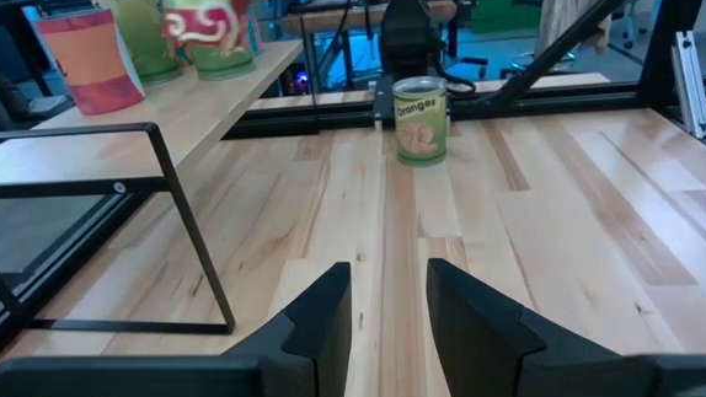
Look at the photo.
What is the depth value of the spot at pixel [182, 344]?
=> About 32.1cm
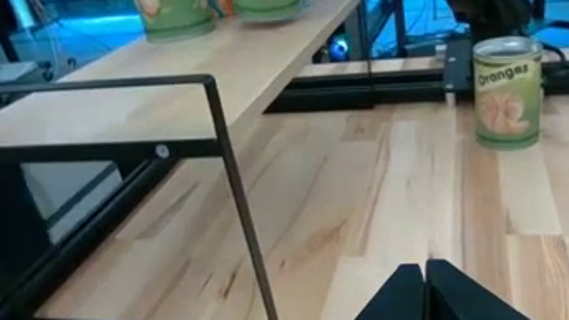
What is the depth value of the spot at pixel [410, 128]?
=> About 61.3cm
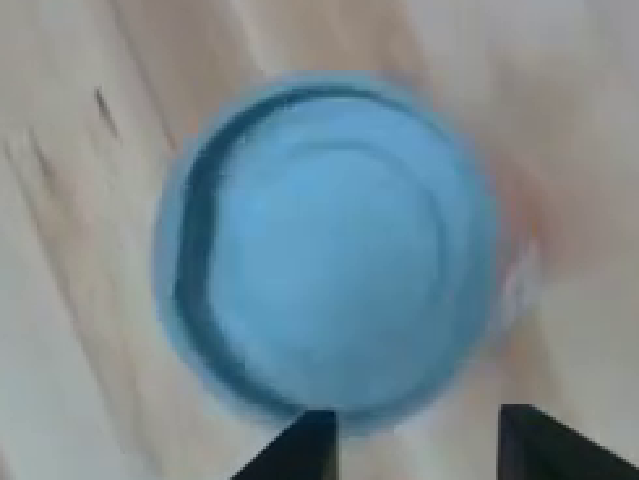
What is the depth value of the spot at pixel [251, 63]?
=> About 23.6cm
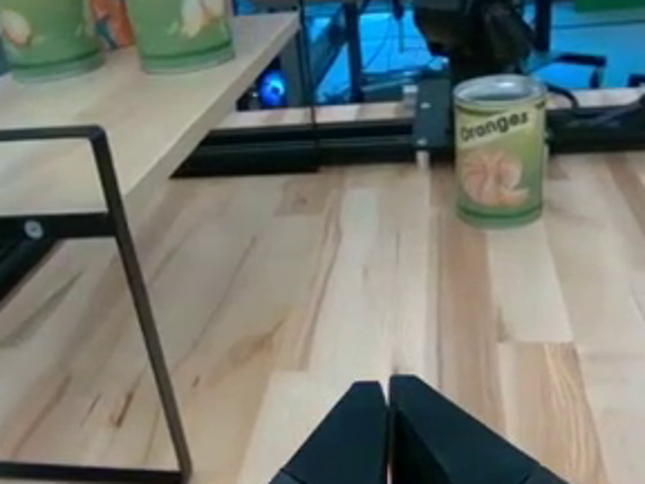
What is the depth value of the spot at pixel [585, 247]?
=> About 51.8cm
